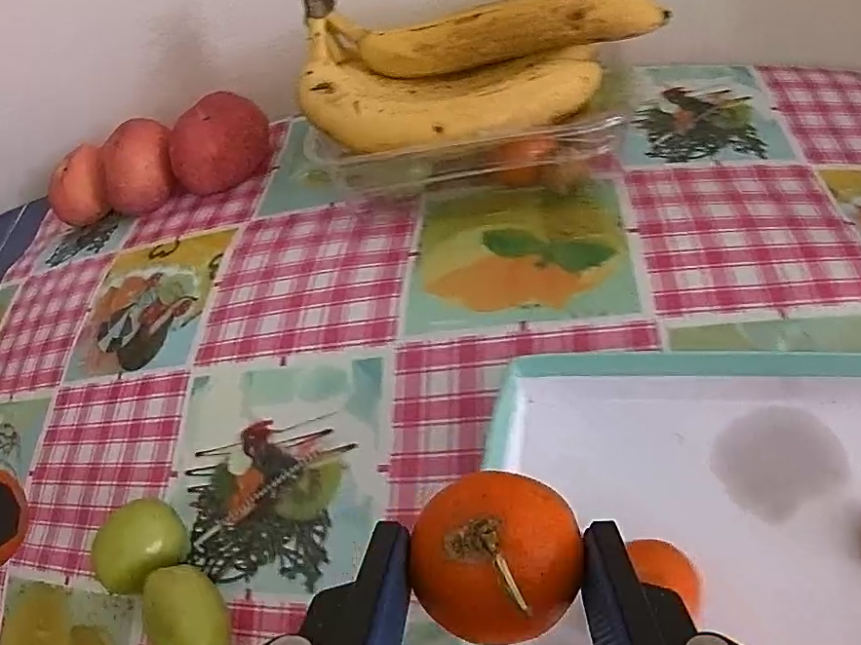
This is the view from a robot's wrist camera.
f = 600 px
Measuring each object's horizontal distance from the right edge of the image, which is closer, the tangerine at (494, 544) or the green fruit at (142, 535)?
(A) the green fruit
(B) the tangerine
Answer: B
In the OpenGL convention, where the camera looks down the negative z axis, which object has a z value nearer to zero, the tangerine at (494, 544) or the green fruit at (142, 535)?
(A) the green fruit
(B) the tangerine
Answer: B
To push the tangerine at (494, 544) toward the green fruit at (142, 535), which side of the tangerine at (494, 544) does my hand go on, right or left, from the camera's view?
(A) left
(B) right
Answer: B
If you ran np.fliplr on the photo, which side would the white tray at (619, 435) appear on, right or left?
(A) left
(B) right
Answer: A
